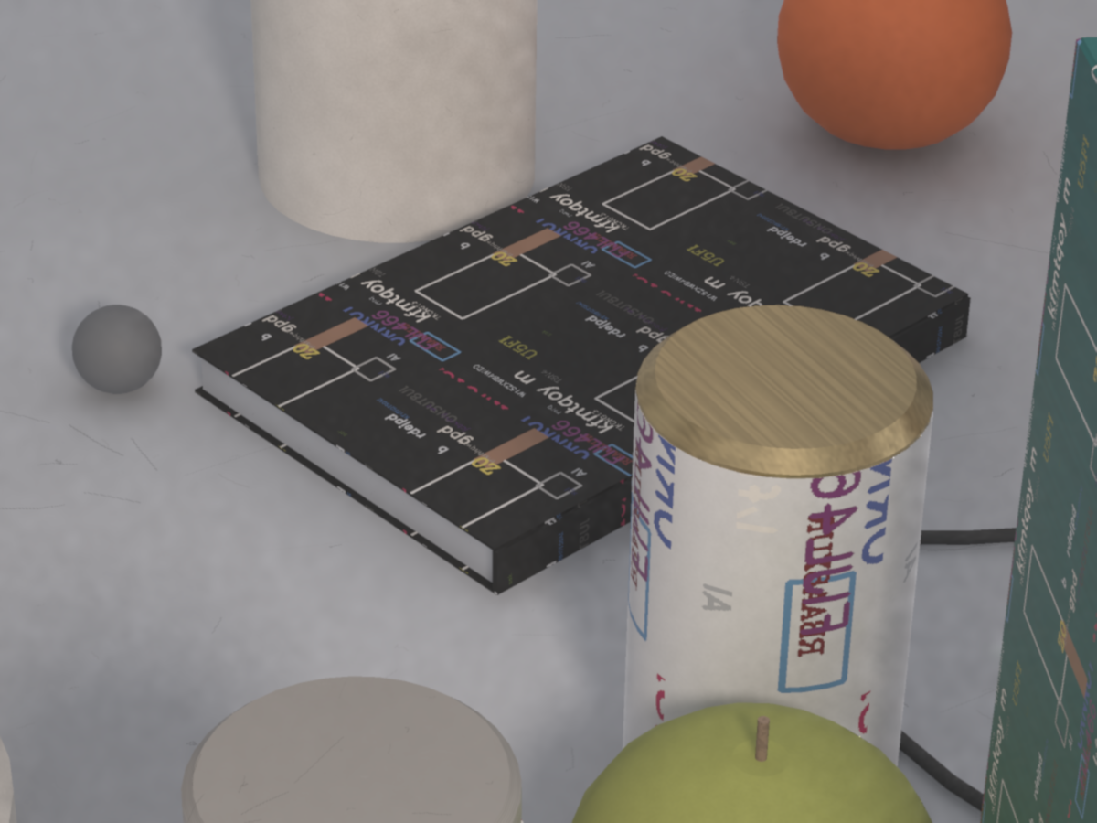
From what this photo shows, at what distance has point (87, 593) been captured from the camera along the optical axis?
31.91 inches

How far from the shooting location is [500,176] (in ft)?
3.171

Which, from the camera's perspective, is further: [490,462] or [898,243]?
[898,243]

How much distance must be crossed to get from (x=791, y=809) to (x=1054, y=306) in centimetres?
15.2

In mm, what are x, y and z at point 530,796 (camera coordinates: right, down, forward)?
(-4, 94, 746)

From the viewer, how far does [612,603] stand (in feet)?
2.657

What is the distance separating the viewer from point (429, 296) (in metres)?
0.908

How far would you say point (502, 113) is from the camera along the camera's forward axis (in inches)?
37.59

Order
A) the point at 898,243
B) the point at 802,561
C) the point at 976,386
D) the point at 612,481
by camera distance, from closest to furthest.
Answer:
the point at 802,561 < the point at 612,481 < the point at 976,386 < the point at 898,243

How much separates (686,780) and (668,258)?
1.035ft

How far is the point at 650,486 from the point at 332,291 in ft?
0.825

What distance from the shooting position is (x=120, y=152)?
3.306 feet

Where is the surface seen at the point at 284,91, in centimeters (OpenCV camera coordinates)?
(-8.1, -9.9, 94.8)

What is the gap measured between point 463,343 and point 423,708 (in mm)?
361

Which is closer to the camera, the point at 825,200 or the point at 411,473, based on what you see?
the point at 411,473

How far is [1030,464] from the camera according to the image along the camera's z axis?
542 mm

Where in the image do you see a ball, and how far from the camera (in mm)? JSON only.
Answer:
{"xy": [116, 349], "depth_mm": 872}

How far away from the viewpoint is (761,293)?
0.912 m
